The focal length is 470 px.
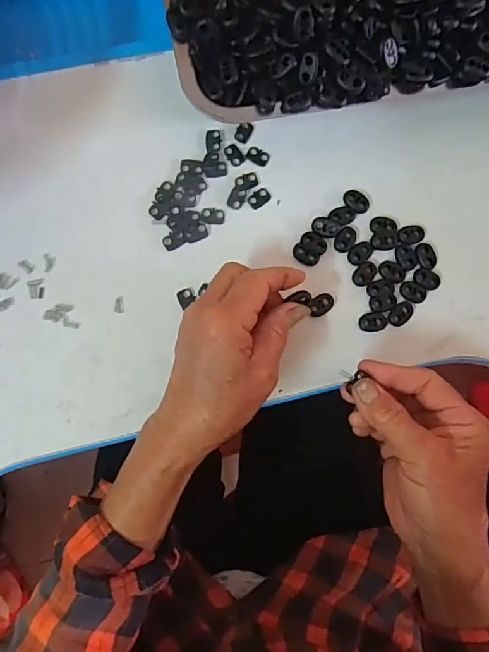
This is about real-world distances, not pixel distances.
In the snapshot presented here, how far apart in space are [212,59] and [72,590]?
35.8 centimetres

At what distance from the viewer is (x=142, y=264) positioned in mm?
357

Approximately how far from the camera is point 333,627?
38.1 centimetres

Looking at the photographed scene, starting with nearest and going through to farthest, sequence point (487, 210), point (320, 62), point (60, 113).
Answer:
point (320, 62), point (60, 113), point (487, 210)

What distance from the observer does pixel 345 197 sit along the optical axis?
1.233ft

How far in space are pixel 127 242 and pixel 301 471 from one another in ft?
1.032

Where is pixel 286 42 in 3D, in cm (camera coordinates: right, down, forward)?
(2.9, -19.3, 31.9)

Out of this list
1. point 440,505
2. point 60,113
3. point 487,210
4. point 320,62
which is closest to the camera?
point 440,505

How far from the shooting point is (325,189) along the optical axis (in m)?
0.375

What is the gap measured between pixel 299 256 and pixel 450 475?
186mm

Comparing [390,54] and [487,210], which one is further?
[487,210]

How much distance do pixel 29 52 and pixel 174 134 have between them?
139mm

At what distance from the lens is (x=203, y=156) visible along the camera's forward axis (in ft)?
1.224

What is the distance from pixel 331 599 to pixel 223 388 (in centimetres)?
25.2

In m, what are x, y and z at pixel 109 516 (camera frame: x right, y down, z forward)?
(-0.082, 0.116, 0.286)

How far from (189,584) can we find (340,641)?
0.423 feet

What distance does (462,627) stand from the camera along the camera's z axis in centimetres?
29.3

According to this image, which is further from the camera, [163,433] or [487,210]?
[487,210]

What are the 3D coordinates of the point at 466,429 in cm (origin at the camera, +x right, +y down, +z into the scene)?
(13.7, 6.4, 28.9)

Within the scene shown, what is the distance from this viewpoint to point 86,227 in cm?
35.8

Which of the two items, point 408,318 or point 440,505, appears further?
point 408,318

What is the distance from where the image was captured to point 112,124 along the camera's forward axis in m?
0.370

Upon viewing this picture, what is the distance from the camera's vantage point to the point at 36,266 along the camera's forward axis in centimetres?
35.2
